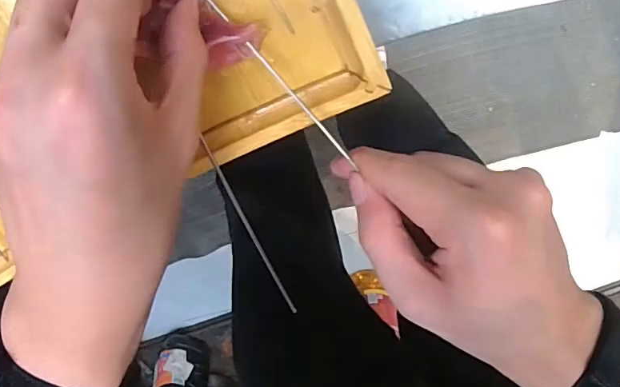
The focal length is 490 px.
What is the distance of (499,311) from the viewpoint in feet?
0.588

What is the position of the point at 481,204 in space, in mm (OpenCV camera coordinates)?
(61, 3, 167)

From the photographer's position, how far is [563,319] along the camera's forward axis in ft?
0.616

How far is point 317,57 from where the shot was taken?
0.212 metres

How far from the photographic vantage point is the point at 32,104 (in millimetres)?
118

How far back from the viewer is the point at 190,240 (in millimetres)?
1226

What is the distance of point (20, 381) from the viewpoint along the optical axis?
15.2 centimetres

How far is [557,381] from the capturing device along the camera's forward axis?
0.197 m

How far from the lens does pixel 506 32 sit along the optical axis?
0.979 metres

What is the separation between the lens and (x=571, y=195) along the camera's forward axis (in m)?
1.245

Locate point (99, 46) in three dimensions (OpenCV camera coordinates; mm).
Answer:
(-57, -42, 121)

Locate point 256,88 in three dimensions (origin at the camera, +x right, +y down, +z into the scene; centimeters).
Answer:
(-2.4, -4.7, 21.8)
